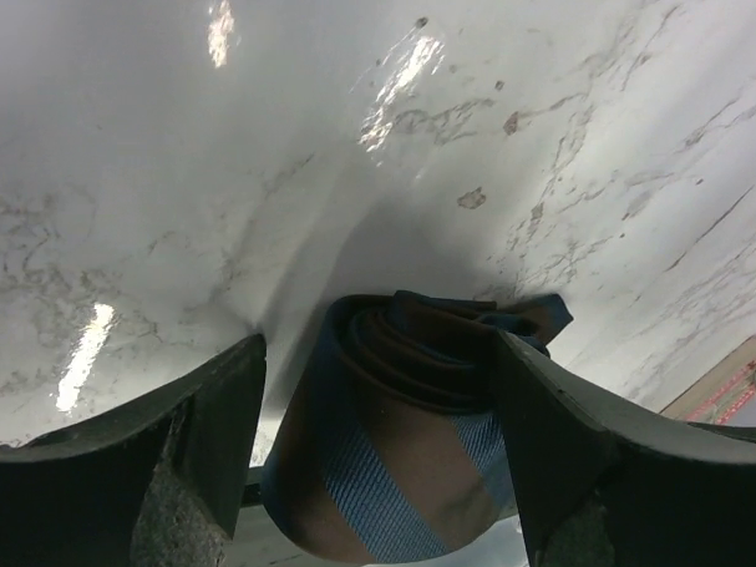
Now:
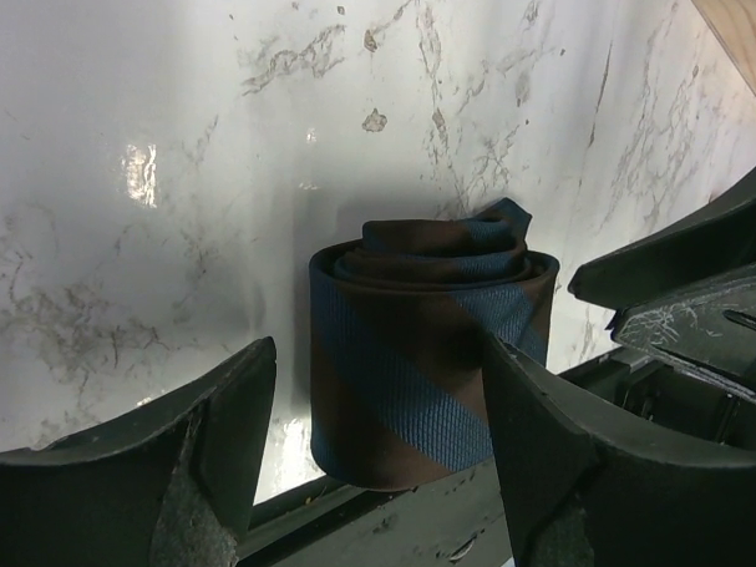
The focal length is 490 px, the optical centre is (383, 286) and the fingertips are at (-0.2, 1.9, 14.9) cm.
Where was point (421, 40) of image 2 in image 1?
[565, 135]
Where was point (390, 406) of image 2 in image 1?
[341, 482]
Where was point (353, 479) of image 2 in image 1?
[284, 524]
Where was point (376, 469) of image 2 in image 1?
[311, 530]
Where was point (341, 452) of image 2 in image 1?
[280, 495]
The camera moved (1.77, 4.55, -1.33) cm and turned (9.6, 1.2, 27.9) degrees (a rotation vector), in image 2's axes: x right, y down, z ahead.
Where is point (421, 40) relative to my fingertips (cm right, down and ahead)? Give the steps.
In image 1: (565, 135)
Lens distortion: small
Without the rotation = (565, 135) rotated by (-9.6, -1.2, -27.9) degrees = (478, 158)
Shift in y = 158 − 40 = 118 px
Pixels from centre = 158 − 286 = -128 px
Depth = (focal length × move down − pixels from centre × move ahead) / shift = (490 × 4.55 − (-128) × (-1.33)) / 118 = (2229.5 − 170.24) / 118 = 2059.26 / 118 = 17.5 cm
Right of the camera = (x − centre x) × depth / focal length = (421 − 383) × 17.5 / 490 = 1.4 cm
Down from the camera = (y − centre y) × depth / focal length = (40 − 286) × 17.5 / 490 = -8.8 cm
From the fingertips = (right, down, depth) − fingertips = (1.4, -8.8, 17.5) − (-0.2, 1.9, 14.9) = (1.6, -10.7, 2.6) cm
Is that point where the fingertips would close? no
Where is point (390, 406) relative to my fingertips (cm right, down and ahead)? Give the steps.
In image 1: (341, 482)
Lens distortion: small
Without the rotation = (341, 482) rotated by (-9.6, -1.2, -27.9) degrees = (453, 581)
Shift in y = 581 − 406 = 175 px
Pixels from centre = 581 − 286 = 295 px
Depth = (focal length × move down − pixels from centre × move ahead) / shift = (490 × 4.55 − 295 × (-1.33)) / 175 = (2229.5 − (-392.35)) / 175 = 2621.85 / 175 = 15.0 cm
Right of the camera = (x − centre x) × depth / focal length = (390 − 383) × 15.0 / 490 = 0.2 cm
Down from the camera = (y − centre y) × depth / focal length = (406 − 286) × 15.0 / 490 = 3.7 cm
From the fingertips = (right, down, depth) − fingertips = (0.2, 3.7, 15.0) − (-0.2, 1.9, 14.9) = (0.4, 1.8, 0.1) cm
Is that point where the fingertips would close? maybe
